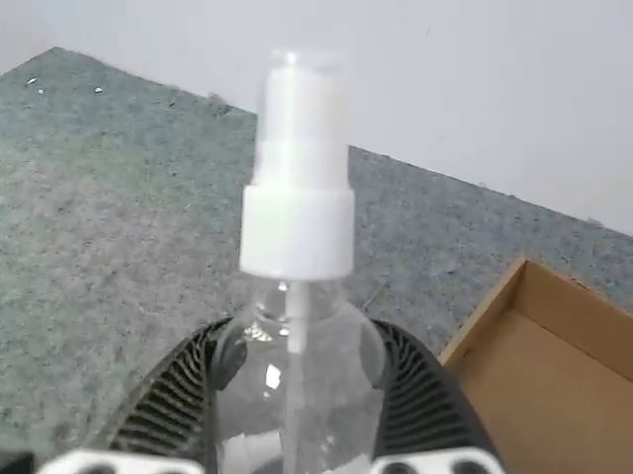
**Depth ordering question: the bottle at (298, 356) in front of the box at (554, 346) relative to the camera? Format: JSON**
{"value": true}

